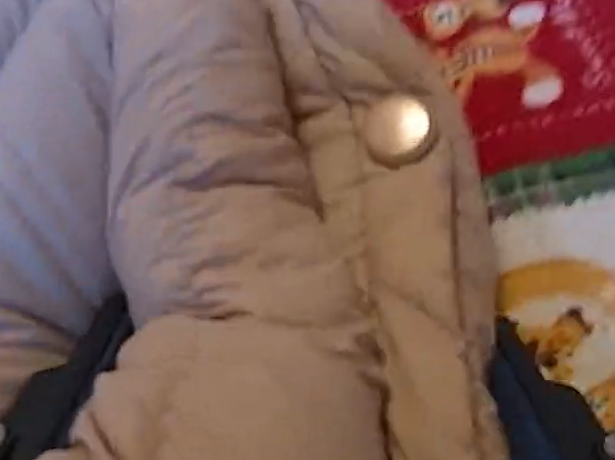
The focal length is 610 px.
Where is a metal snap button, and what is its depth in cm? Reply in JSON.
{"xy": [397, 120], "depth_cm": 11.3}
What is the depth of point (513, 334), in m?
0.101
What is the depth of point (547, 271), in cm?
11.2
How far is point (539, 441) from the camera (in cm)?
7.6
